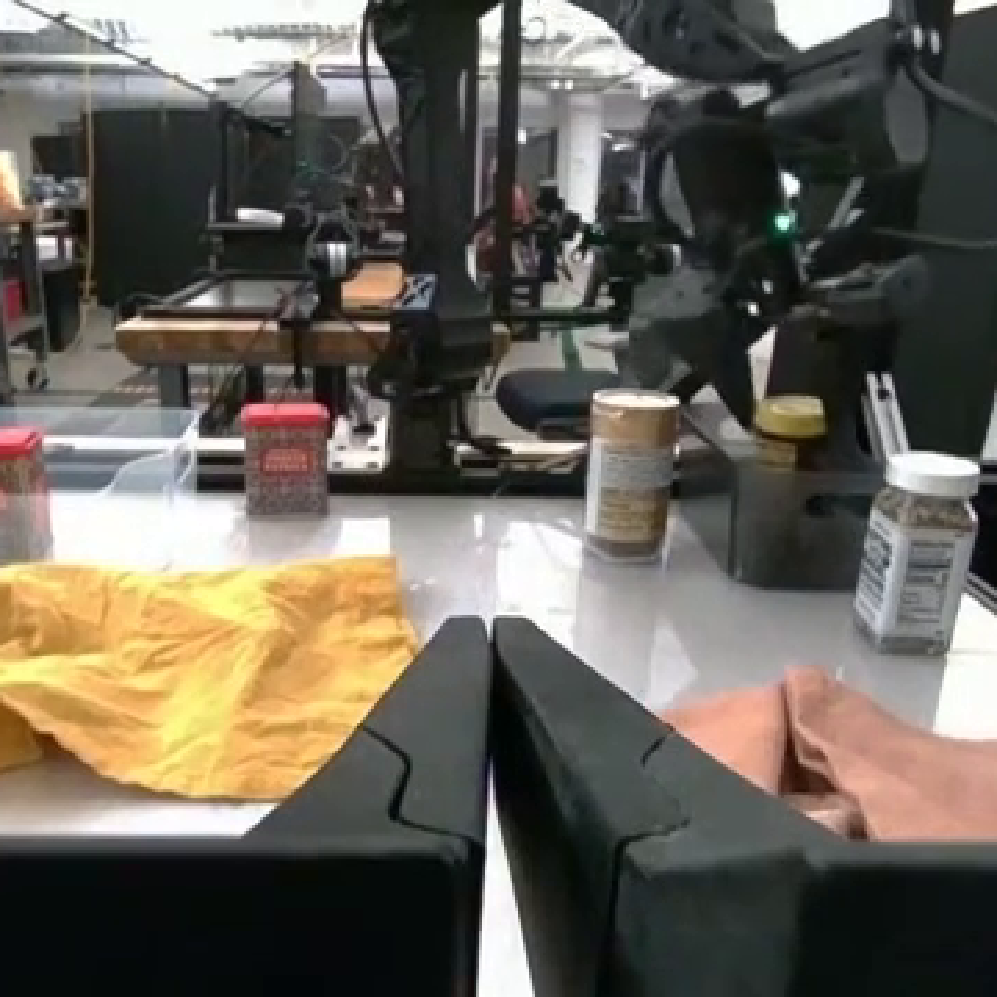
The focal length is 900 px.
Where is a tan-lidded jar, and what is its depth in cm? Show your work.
Position in the image: (632, 414)
Edge pixels: (625, 559), (635, 390)
Apparent size = √((635 - 625)² + (559 - 390)²) = 169 px
Real size ≈ 11.6 cm
Distance = focal length × real size / apparent size = 900 × 11.6 / 169 = 61.8 cm
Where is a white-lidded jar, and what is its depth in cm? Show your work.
Position in the image: (920, 516)
Edge pixels: (897, 651), (937, 456)
Apparent size = √((937 - 897)² + (651 - 456)²) = 199 px
Real size ≈ 11.1 cm
Distance = focal length × real size / apparent size = 900 × 11.1 / 199 = 50.2 cm
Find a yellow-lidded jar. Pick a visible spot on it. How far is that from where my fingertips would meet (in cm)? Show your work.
Where the fingertips would meet: at (496, 663), depth ≈ 11.0 cm
Yellow-lidded jar: at (790, 414), depth ≈ 56.2 cm
Forward = object depth - fingertip depth = 56.2 - 11.0 = 45.2 cm
Right of the fingertips ≈ 22.7 cm
Down from the fingertips ≈ -7.7 cm
Distance = √(forward² + right² + down²) = √(45.2² + 22.7² + (-7.7)²) = 51.2 cm
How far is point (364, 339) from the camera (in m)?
1.743
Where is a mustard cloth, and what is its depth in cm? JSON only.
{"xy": [200, 679], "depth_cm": 45.4}
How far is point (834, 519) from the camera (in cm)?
56.3
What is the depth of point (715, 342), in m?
0.556
